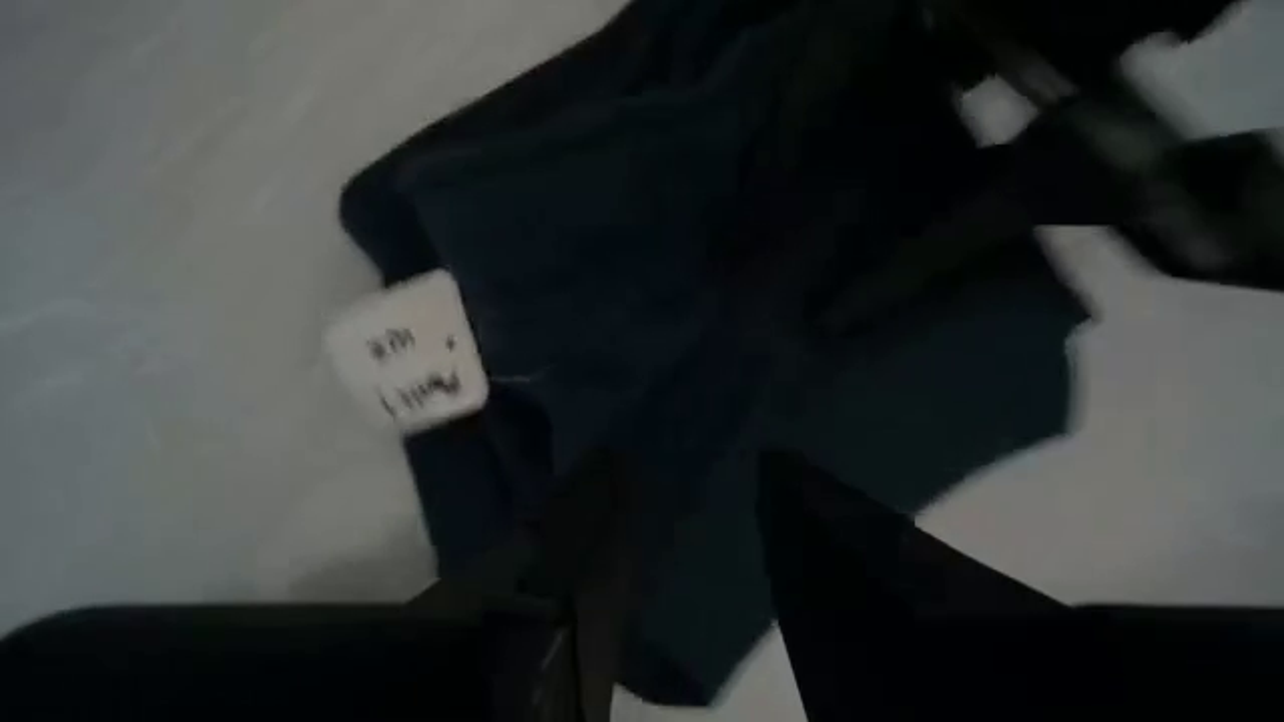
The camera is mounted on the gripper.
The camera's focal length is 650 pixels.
<question>To move the small white tag at (398, 341) to the centre of the picture, should it be slid right or left?</question>
<answer>right</answer>
<question>Suppose a toy car drives from the small white tag at (398, 341) straight to the photo's right side. Does it have to cross the middle of the photo?</question>
<answer>yes</answer>
